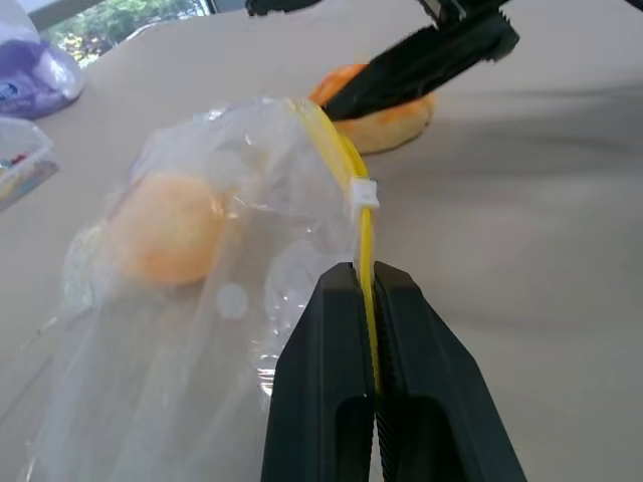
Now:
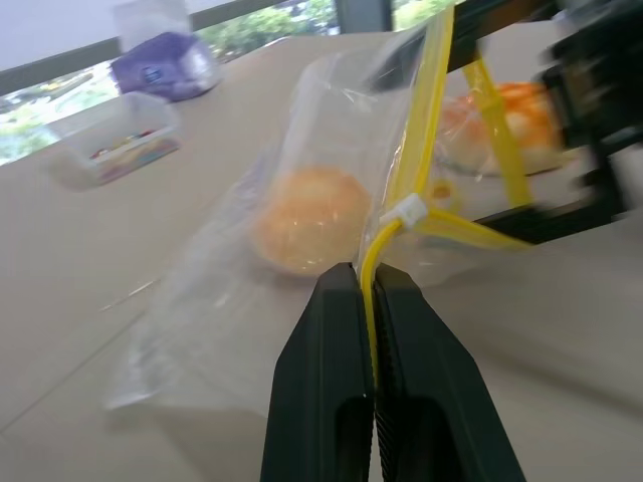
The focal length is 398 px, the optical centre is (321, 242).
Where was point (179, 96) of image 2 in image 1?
[45, 110]
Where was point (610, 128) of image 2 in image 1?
moved
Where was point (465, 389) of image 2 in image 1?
on the gripper
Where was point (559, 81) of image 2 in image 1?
moved
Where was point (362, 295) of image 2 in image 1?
on the gripper
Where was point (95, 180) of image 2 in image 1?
out of view
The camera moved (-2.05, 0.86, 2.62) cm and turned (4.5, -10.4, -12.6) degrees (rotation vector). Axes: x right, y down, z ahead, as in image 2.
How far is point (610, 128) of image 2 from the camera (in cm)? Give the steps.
Same point in image 1: it moved, so can't triangulate
Depth: about 12.9 cm
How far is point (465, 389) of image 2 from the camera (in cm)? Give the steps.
Same point in image 1: it moves with the camera, so can't triangulate
Depth: about 6.1 cm
